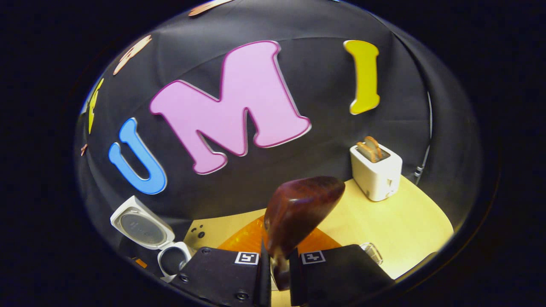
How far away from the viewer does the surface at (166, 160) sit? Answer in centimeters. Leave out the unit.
31.8
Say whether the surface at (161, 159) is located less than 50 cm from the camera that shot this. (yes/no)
yes
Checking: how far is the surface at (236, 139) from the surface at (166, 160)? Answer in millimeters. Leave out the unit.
237
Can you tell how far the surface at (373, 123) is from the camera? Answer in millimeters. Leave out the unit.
407
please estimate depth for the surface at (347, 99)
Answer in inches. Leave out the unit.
13.1
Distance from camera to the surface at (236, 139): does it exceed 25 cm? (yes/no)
yes
